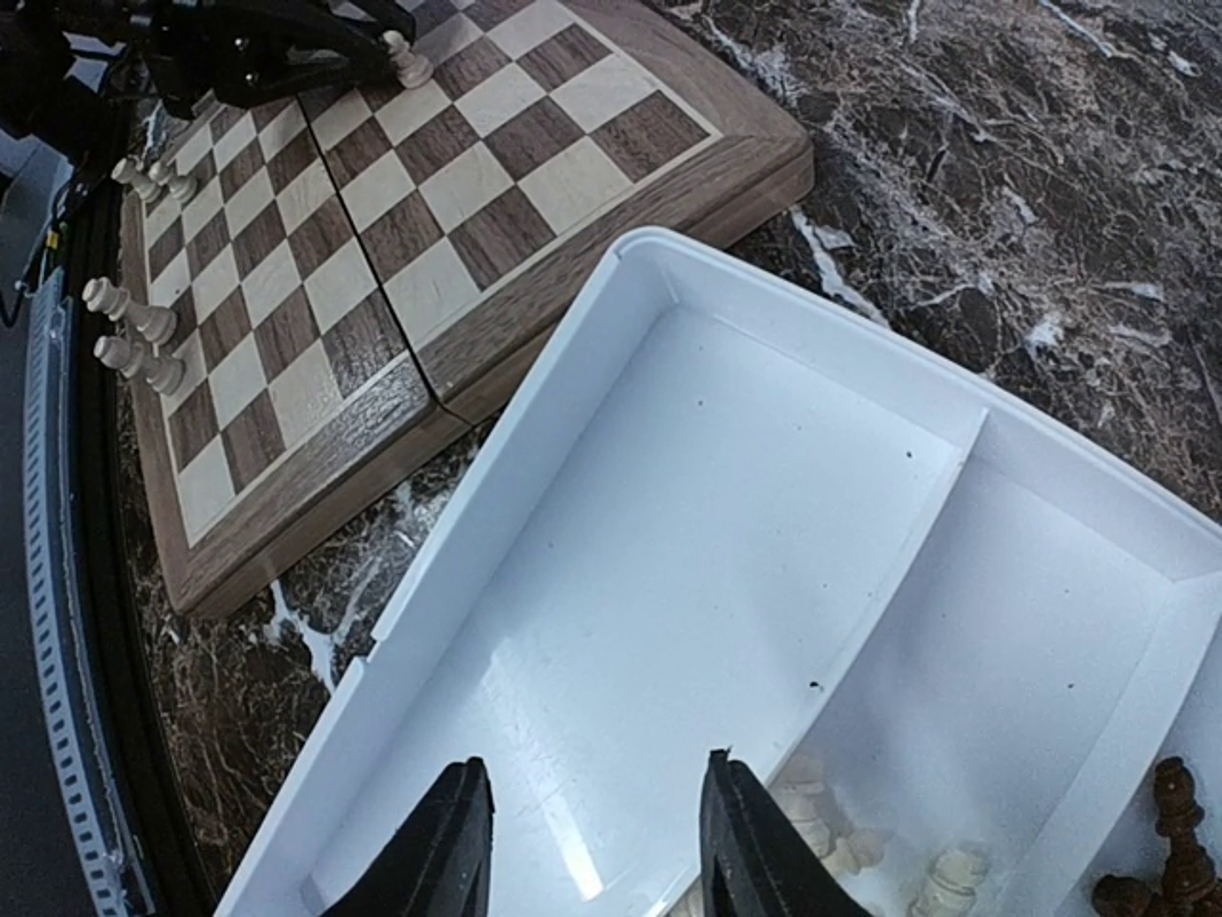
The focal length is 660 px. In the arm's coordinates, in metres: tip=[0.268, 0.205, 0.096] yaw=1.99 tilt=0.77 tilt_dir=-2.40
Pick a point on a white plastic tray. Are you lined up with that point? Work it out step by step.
White plastic tray: at (745, 524)
Going straight down, the gripper lands at: (685, 724)
Error right in the image ≈ 0.018 m
Error up in the image ≈ 0.055 m
Image right, in the arm's axes = (cos(yaw), sin(yaw)) = (cos(1.99), sin(1.99)) = (-0.407, 0.913)
Image up, in the arm's axes = (-sin(yaw), cos(yaw)) = (-0.913, -0.407)
Move = error right * image right + error up * image up = 0.018 * (-0.407, 0.913) + 0.055 * (-0.913, -0.407) = (-0.058, -0.006) m
Target = tip + move = (0.268, 0.205) + (-0.058, -0.006) = (0.210, 0.199) m
Length of the move = sqrt((-0.058)^2 + (-0.006)^2) = 0.058 m
Lined up (within 0.02 m)? 0.058 >= 0.02, so no
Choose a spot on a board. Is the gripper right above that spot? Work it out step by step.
Board: at (379, 249)
Going straight down, the gripper lands at: (685, 724)
Error right in the image ≈ -0.099 m
Error up in the image ≈ 0.158 m
Image right, in the arm's axes = (cos(yaw), sin(yaw)) = (cos(1.99), sin(1.99)) = (-0.407, 0.913)
Image up, in the arm's axes = (-sin(yaw), cos(yaw)) = (-0.913, -0.407)
Move = error right * image right + error up * image up = -0.099 * (-0.407, 0.913) + 0.158 * (-0.913, -0.407) = (-0.104, -0.155) m
Target = tip + move = (0.268, 0.205) + (-0.104, -0.155) = (0.164, 0.050) m
Length of the move = sqrt((-0.104)^2 + (-0.155)^2) = 0.187 m
Lined up (within 0.02 m)? 0.187 >= 0.02, so no
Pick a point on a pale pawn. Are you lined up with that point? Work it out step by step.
Pale pawn: at (111, 300)
Going straight down, the gripper lands at: (685, 724)
Error right in the image ≈ -0.225 m
Error up in the image ≈ 0.153 m
Image right, in the arm's axes = (cos(yaw), sin(yaw)) = (cos(1.99), sin(1.99)) = (-0.407, 0.913)
Image up, in the arm's axes = (-sin(yaw), cos(yaw)) = (-0.913, -0.407)
Move = error right * image right + error up * image up = -0.225 * (-0.407, 0.913) + 0.153 * (-0.913, -0.407) = (-0.048, -0.268) m
Target = tip + move = (0.268, 0.205) + (-0.048, -0.268) = (0.220, -0.063) m
Length of the move = sqrt((-0.048)^2 + (-0.268)^2) = 0.272 m
Lined up (within 0.02 m)? 0.272 >= 0.02, so no
